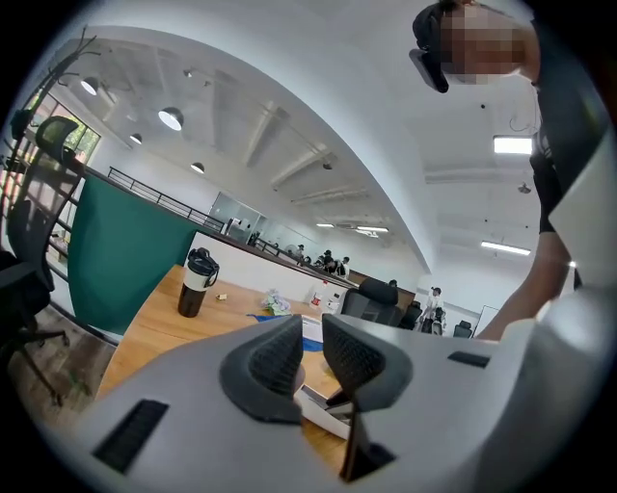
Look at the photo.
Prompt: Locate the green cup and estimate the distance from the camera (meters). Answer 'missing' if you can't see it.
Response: missing

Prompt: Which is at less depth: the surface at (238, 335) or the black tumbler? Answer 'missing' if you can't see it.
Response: The surface at (238, 335)

